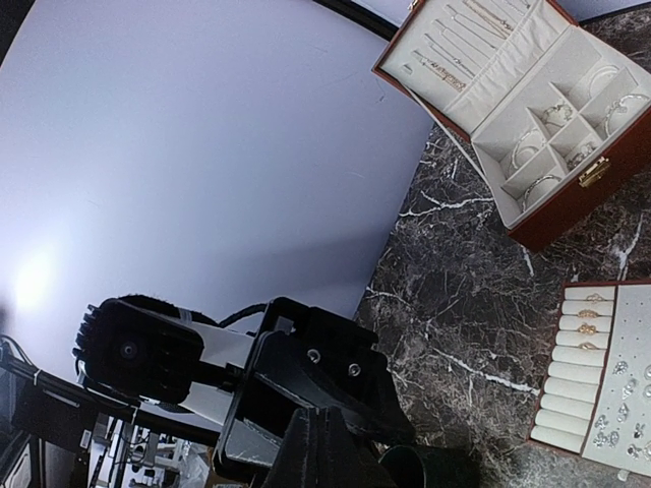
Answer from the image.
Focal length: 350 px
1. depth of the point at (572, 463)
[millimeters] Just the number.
207
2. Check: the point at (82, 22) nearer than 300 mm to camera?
No.
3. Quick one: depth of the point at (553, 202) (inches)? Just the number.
11.3
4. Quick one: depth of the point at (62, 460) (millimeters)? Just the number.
3307
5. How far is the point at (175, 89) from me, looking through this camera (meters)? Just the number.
0.592
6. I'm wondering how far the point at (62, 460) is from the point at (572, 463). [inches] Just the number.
221.2
